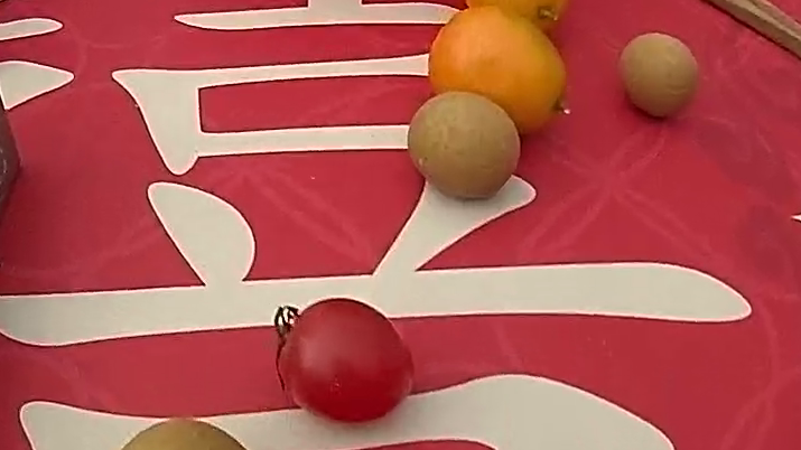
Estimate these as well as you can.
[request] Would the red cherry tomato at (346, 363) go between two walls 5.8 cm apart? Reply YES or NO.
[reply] YES
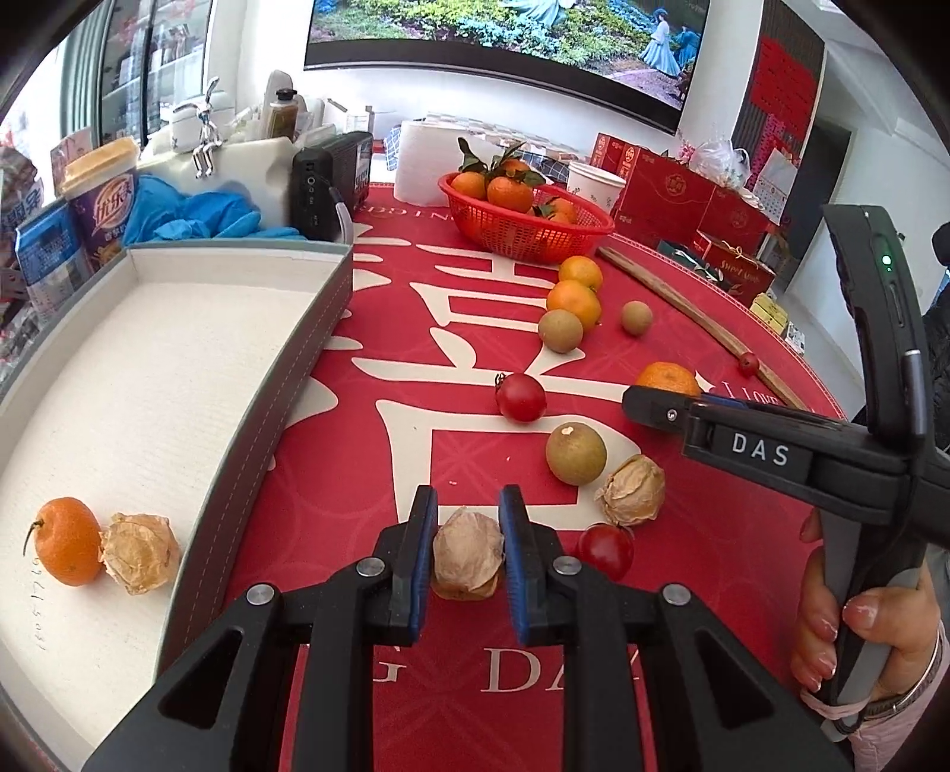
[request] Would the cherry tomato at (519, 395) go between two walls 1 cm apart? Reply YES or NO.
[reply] NO
